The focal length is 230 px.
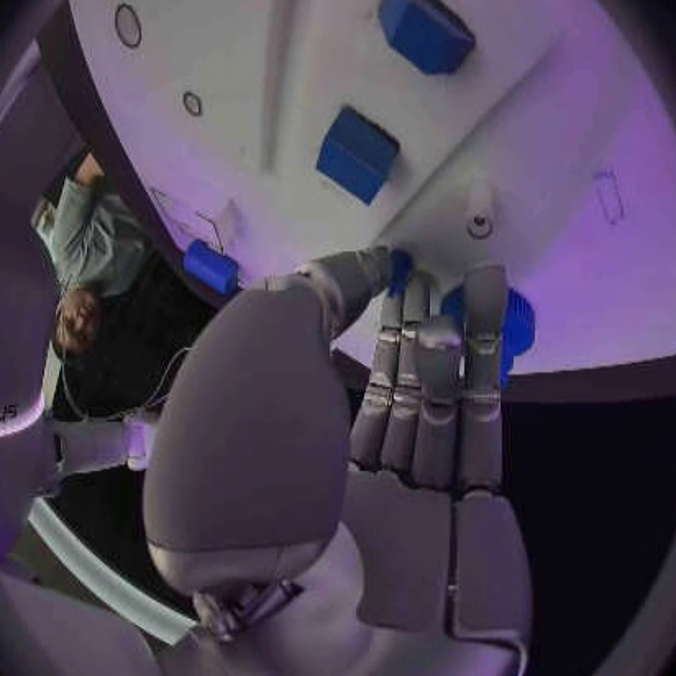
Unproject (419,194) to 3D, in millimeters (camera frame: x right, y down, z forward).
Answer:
(35, -49, 84)

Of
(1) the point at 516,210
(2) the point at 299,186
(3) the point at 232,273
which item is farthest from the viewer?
(3) the point at 232,273

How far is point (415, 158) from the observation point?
65mm

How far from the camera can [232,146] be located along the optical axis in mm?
88

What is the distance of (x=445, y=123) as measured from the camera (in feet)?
0.166

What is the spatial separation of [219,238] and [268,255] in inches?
1.77

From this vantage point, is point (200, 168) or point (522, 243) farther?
point (200, 168)

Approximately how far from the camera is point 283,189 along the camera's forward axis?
11.1cm

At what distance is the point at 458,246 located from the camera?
0.096m

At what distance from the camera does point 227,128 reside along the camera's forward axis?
0.079 m

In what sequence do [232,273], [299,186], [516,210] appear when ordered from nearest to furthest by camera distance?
[516,210]
[299,186]
[232,273]

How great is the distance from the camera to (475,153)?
59mm

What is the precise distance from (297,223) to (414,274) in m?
0.075

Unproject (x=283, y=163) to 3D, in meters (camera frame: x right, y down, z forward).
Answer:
(-0.027, -0.069, 0.095)

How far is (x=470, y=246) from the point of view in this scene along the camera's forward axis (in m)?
0.093

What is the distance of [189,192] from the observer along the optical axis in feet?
0.420

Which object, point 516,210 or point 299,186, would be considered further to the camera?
point 299,186

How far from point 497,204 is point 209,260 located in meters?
0.245

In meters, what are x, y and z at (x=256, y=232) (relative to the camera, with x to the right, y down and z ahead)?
(-0.062, -0.066, 0.158)

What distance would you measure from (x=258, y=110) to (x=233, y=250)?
0.155 metres

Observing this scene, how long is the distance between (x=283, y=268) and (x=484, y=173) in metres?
0.162

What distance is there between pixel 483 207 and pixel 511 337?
7.4 centimetres

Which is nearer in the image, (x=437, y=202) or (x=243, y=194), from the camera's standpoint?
(x=437, y=202)
